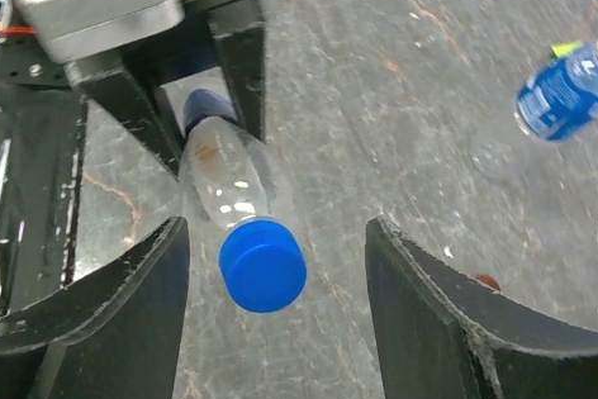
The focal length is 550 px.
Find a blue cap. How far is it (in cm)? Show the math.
Pixel: (261, 259)
Opposite edges: (247, 222), (278, 309)
Apparent span = √((278 - 247)² + (309 - 222)²) = 92 px
True span ≈ 3.4 cm
Distance = focal length · true span / apparent span = 550 · 3.4 / 92 = 20.3 cm
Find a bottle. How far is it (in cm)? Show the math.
Pixel: (572, 90)
Opposite edges: (537, 71), (581, 128)
Apparent span = √((581 - 537)² + (128 - 71)²) = 72 px
True span ≈ 6.4 cm
Distance = focal length · true span / apparent span = 550 · 6.4 / 72 = 48.9 cm
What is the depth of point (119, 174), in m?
0.507
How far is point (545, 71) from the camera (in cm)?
49.0
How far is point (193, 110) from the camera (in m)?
0.288
